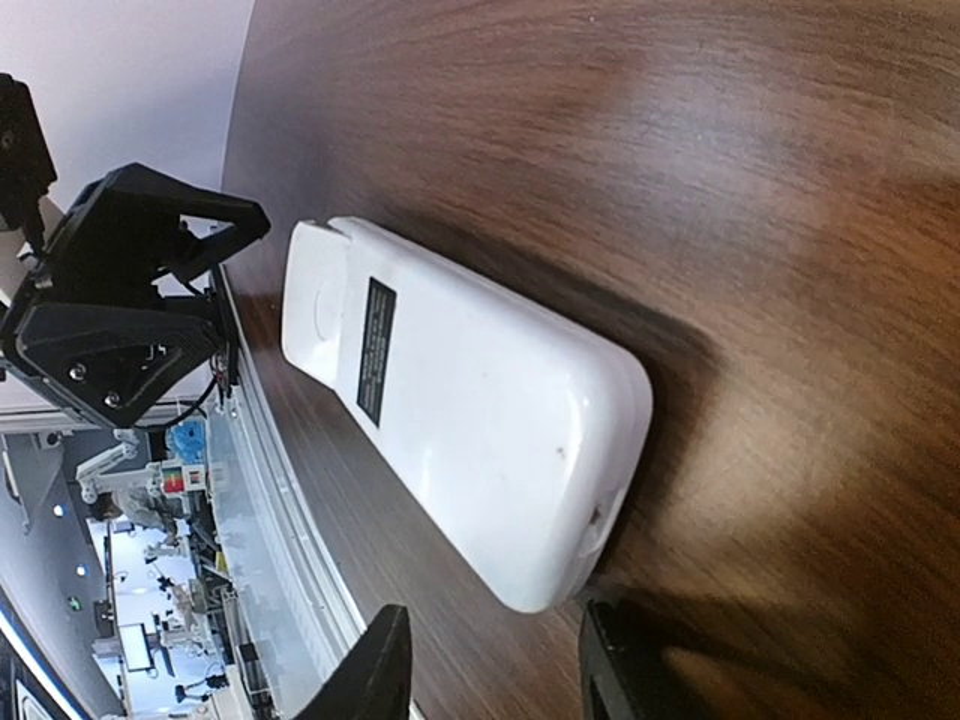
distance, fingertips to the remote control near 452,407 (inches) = 2
